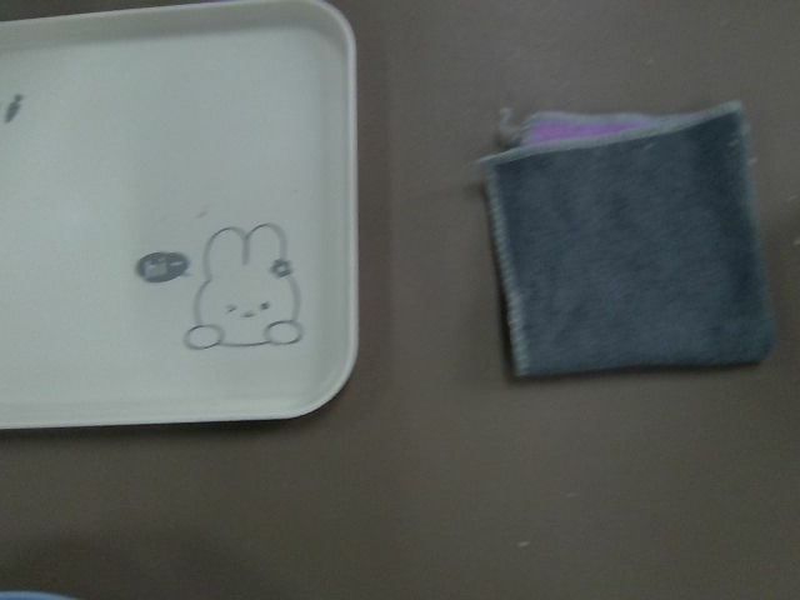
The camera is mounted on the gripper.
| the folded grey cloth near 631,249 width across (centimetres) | 12.2 |
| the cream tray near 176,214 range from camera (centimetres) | 30.5 |
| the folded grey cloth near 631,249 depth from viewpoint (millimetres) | 275 |
